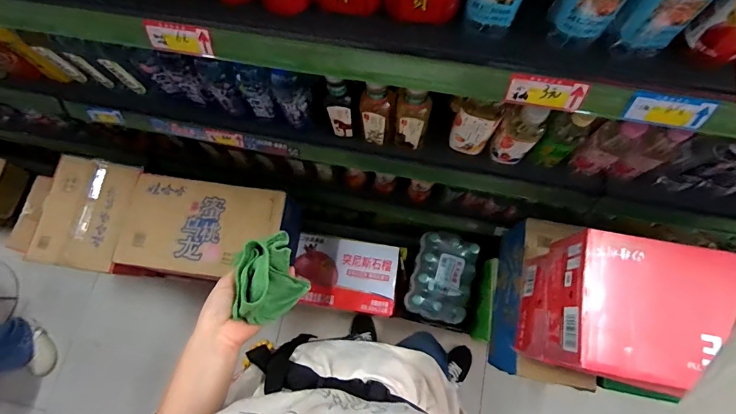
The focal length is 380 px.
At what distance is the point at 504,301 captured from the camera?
0.97m

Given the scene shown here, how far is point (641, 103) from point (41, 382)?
198.9 cm

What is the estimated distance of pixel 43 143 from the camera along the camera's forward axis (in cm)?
132.4

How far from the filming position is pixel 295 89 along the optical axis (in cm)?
67.1

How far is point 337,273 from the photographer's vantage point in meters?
1.10

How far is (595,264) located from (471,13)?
0.42 meters

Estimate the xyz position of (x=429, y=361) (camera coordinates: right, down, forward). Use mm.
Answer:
(88, 221, 539)

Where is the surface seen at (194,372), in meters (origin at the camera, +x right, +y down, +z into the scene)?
(-0.197, 0.189, 0.429)

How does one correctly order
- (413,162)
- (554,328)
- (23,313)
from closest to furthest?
1. (554,328)
2. (413,162)
3. (23,313)

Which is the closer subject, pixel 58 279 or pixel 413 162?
pixel 413 162

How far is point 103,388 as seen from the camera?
145.3 centimetres

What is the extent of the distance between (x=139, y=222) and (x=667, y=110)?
100.9 cm

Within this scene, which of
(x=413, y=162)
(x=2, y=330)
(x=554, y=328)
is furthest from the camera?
(x=2, y=330)

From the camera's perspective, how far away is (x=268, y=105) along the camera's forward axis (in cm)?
71.9

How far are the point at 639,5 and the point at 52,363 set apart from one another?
198.2 centimetres

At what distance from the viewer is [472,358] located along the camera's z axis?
1.38m

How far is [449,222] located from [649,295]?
0.62 m

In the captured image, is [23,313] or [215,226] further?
[23,313]

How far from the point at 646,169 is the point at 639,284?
224 millimetres

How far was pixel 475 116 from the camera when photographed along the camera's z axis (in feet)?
2.08

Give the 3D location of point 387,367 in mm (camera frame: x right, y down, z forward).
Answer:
(24, 194, 456)

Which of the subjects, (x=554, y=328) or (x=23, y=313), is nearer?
(x=554, y=328)

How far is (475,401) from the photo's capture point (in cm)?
134.3
